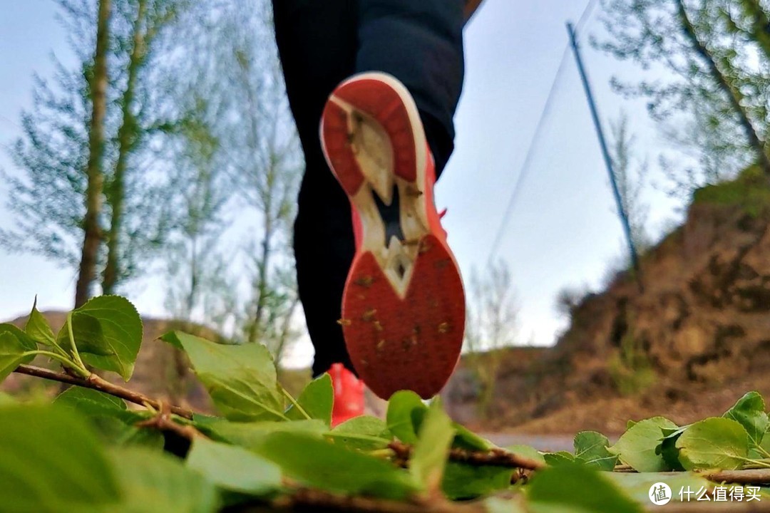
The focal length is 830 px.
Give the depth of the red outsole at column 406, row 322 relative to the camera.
I'd estimate 73.4 centimetres.
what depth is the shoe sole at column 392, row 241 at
The shoe sole at column 392, row 241 sits about 75.5 centimetres away.
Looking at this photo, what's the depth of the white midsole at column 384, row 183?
Approximately 77.4 centimetres.
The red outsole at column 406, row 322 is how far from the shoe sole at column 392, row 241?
approx 7.6 centimetres
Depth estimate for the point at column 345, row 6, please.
98.5 centimetres from the camera.
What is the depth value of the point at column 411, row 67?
78.2 centimetres from the camera.
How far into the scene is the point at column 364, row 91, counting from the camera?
73.3 centimetres, roughly.
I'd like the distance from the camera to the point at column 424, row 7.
That's 82.3 centimetres.
